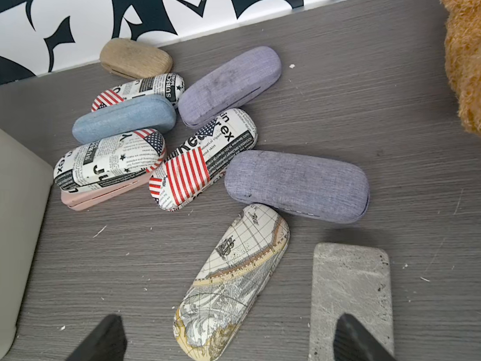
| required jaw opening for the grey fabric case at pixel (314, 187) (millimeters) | 61 |
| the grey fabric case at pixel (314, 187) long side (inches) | 6 |
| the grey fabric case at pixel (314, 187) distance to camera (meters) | 0.30 |
